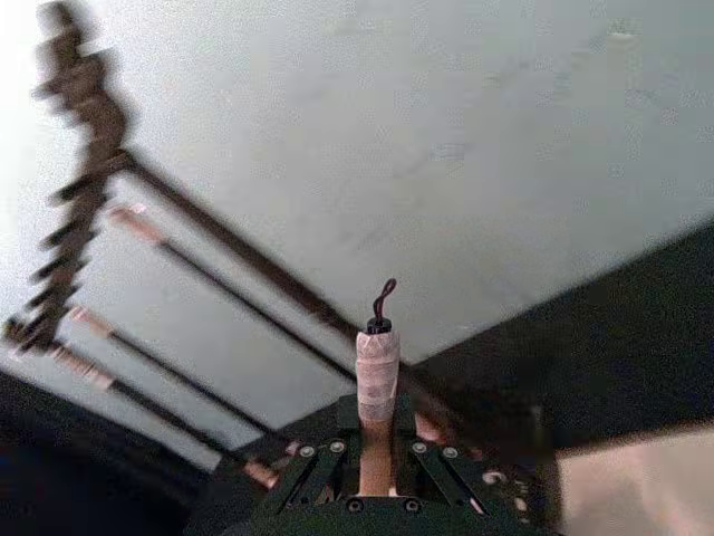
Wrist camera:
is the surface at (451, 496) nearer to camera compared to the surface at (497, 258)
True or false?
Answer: True
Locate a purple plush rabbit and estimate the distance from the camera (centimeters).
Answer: No purple plush rabbit in view
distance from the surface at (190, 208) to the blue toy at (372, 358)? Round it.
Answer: Not found
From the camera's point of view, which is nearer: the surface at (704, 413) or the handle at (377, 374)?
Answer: The handle at (377, 374)
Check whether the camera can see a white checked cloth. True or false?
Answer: False
